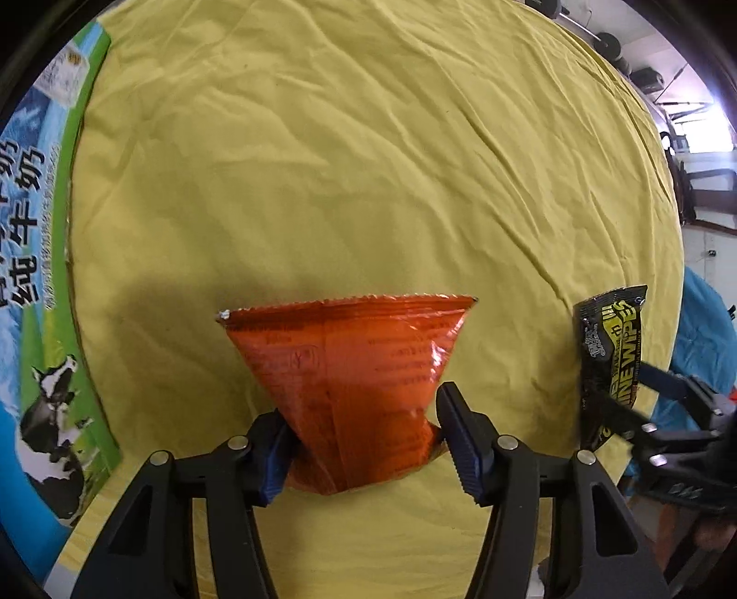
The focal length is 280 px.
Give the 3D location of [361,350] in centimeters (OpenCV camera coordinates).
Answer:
(-0.2, 0.9, 6.7)

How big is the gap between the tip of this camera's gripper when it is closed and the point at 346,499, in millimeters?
55

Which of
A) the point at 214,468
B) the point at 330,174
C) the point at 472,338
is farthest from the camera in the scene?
the point at 472,338

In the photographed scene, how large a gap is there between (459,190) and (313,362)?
7.4cm

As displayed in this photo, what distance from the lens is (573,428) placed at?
12.9 centimetres

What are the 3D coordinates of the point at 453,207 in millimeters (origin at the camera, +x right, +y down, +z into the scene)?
(29, -36, 90)

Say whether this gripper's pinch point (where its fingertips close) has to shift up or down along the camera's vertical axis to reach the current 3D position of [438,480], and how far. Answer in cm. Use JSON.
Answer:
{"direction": "down", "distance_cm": 4.1}

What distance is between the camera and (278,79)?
0.226ft

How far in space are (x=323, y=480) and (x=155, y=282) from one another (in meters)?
0.082

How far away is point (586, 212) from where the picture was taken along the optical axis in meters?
0.105

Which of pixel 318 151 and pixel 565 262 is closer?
pixel 318 151

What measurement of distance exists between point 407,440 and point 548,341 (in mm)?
81

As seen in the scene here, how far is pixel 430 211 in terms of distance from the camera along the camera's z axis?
8.9cm

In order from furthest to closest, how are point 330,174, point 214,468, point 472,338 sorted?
point 472,338 → point 330,174 → point 214,468

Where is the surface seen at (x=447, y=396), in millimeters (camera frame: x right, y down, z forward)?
(26, 29, 91)

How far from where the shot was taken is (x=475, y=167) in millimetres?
90

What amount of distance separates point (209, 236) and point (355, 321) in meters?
0.052

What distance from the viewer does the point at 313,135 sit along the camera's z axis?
7.5 cm

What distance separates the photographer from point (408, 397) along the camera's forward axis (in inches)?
2.86

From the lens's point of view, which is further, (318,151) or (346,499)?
(346,499)

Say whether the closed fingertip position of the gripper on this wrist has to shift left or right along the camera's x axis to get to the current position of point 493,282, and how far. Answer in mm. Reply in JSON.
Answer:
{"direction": "right", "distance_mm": 46}

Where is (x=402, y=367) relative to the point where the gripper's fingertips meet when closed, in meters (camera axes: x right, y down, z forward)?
(0.008, -0.021, -0.060)

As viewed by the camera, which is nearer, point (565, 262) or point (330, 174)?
point (330, 174)

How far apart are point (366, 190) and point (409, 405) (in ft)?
0.214

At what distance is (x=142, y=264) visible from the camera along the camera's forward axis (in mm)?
69

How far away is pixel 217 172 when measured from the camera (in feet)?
0.231

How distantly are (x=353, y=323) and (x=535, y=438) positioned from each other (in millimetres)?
124
